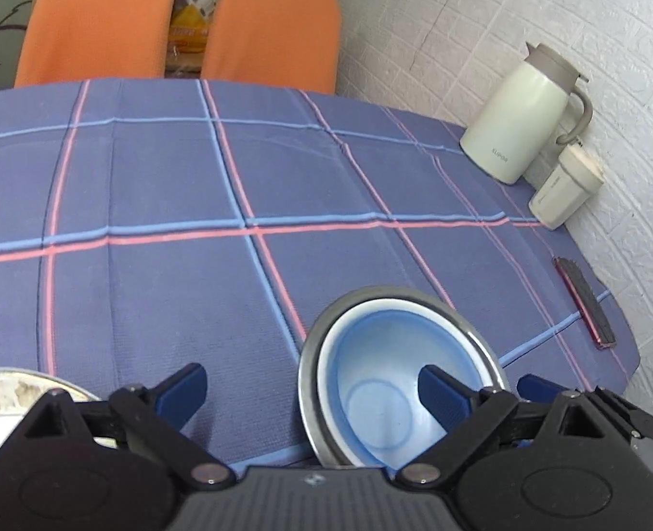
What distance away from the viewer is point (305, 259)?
28.0 centimetres

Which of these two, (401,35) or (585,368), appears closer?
(585,368)

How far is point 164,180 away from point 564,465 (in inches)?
12.39

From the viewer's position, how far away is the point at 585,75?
47.6 centimetres

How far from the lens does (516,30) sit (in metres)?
0.577

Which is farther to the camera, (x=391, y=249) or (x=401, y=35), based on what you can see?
(x=401, y=35)

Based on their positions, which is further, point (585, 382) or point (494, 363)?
point (585, 382)

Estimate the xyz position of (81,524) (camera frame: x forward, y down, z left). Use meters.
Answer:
(0.034, 0.039, 0.037)

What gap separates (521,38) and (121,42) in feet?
2.887

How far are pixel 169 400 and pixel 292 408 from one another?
105 millimetres

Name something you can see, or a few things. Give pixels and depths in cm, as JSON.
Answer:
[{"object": "orange chairs", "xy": [262, 32], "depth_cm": 77.7}, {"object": "checked tablecloth", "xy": [162, 192], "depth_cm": 26.9}, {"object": "blue bowl", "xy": [384, 385], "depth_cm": 22.7}]

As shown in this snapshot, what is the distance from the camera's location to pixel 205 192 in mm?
289

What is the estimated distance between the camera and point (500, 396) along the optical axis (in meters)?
0.089

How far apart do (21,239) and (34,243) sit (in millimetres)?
13

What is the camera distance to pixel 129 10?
55.9 centimetres

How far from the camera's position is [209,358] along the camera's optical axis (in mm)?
199

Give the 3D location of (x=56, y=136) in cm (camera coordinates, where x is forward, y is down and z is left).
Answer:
(26.2, -13.1, 26.5)

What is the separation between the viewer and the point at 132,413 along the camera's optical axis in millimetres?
77
